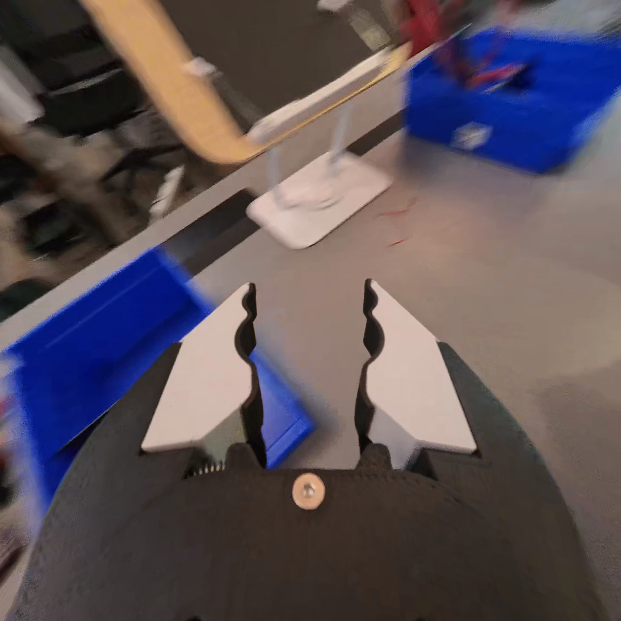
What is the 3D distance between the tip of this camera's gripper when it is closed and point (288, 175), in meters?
0.464

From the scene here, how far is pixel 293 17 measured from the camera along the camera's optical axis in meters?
0.304

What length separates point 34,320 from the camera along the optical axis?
1.472 ft

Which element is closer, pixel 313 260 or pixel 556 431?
pixel 556 431

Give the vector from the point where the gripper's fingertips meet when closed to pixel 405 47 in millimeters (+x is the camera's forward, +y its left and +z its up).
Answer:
(210, -131, 351)

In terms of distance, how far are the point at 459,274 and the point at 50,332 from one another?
1.741ft

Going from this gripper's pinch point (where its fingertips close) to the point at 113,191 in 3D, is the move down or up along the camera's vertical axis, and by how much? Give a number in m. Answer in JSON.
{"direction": "up", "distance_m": 0.829}

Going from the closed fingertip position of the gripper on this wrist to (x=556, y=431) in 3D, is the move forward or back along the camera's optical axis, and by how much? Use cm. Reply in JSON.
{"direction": "forward", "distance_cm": 11.3}

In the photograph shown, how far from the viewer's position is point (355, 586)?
3.9 centimetres

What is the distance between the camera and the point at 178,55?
0.892 feet

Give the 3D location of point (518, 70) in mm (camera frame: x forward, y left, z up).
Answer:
(466, -373, 430)

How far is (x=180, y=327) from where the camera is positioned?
1.278ft

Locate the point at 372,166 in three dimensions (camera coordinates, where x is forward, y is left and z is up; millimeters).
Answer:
(507, -121, 281)

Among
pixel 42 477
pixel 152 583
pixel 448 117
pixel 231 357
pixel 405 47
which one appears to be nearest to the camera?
pixel 152 583

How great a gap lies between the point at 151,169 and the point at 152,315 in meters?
2.077

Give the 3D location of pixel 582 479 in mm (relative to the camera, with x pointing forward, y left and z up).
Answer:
(245, -256, -158)

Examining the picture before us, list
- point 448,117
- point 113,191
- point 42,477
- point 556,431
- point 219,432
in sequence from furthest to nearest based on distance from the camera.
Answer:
point 113,191
point 448,117
point 556,431
point 42,477
point 219,432

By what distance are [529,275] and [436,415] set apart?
39.3cm

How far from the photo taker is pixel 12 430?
370 millimetres

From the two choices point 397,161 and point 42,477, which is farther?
point 397,161

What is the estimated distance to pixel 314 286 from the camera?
39.4cm

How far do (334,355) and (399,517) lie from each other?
295 mm

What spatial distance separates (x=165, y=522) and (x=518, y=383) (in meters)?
0.359

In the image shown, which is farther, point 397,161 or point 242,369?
point 397,161

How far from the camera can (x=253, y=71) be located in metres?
0.295

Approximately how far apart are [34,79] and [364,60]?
6.770 ft

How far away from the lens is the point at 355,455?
0.283 m
